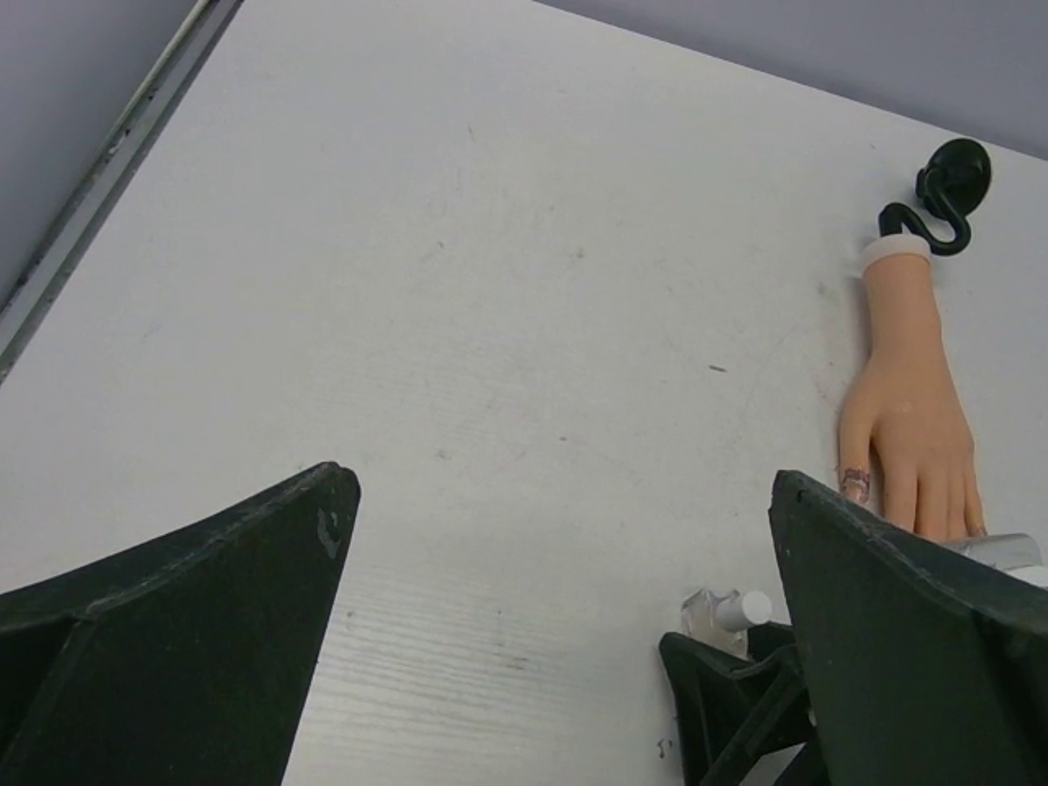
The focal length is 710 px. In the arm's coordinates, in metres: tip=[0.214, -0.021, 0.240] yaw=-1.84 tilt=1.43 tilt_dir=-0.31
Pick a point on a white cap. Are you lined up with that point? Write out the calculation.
White cap: pixel (744, 613)
Where the gripper would land, going straight down: (456, 675)
Offset right in the picture ≈ 0.122 m
Offset up in the picture ≈ 0.022 m
Picture right, in the arm's axes = (cos(yaw), sin(yaw)) = (cos(-1.84), sin(-1.84)) = (-0.266, -0.964)
Picture up, in the arm's axes = (-sin(yaw), cos(yaw)) = (0.964, -0.266)
Move = offset right × picture right + offset up × picture up = 0.122 × (-0.266, -0.964) + 0.022 × (0.964, -0.266) = (-0.011, -0.123) m
New position = tip + move = (0.214, -0.021) + (-0.011, -0.123) = (0.203, -0.144) m
Distance to move = √((-0.011)² + (-0.123)²) = 0.123 m
Lined up (within 0.02 m)? 0.123 ≥ 0.02, so no
